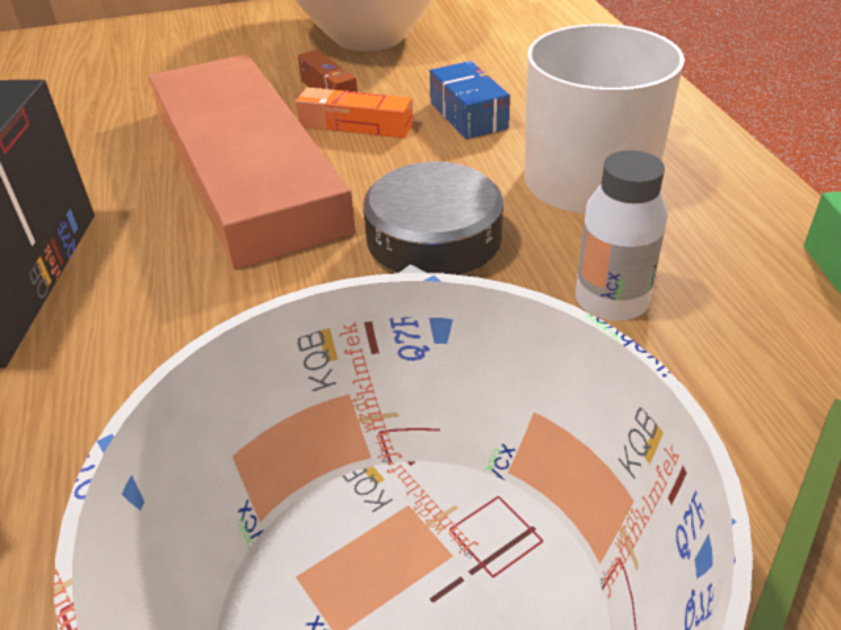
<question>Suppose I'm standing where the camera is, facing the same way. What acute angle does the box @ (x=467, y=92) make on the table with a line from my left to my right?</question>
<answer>Approximately 67 deg.</answer>
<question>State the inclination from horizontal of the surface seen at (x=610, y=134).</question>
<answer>Approximately 89 deg.</answer>
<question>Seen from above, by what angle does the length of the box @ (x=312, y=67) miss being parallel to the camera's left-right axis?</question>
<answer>Approximately 58 deg.</answer>
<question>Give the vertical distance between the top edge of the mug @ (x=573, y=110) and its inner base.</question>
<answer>Approximately 8.5 cm.</answer>
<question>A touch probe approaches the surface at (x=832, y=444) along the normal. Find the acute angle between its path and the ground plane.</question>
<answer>Approximately 90 deg.</answer>
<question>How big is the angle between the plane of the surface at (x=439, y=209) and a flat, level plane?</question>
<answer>Approximately 0 deg.</answer>
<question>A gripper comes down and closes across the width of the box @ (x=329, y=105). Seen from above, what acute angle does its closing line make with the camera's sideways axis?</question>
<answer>Approximately 73 deg.</answer>
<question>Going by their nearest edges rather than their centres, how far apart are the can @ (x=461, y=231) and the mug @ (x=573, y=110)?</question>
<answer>Approximately 4.1 cm.</answer>
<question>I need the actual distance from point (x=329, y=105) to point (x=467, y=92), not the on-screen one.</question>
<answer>Approximately 10.4 cm.</answer>
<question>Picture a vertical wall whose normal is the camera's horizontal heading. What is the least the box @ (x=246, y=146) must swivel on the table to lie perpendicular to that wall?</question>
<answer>Approximately 24 deg.</answer>
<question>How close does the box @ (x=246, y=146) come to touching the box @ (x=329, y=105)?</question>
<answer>Approximately 1.3 cm.</answer>
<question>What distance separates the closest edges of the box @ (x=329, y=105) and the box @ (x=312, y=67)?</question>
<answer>Approximately 0.7 cm.</answer>
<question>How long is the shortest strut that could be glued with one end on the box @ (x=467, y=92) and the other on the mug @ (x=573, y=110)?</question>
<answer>Approximately 4.0 cm.</answer>
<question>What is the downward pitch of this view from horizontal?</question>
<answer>Approximately 42 deg.</answer>
